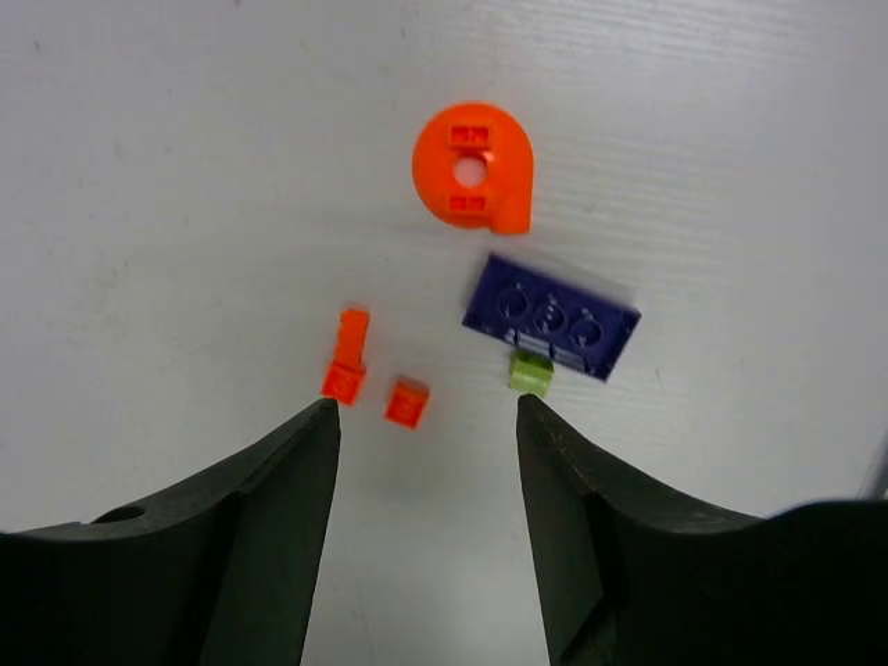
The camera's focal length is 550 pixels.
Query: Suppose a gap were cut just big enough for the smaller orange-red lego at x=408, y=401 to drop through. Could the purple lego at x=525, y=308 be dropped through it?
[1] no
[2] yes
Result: 1
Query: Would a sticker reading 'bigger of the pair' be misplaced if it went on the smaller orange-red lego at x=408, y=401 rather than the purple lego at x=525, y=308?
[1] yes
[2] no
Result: 1
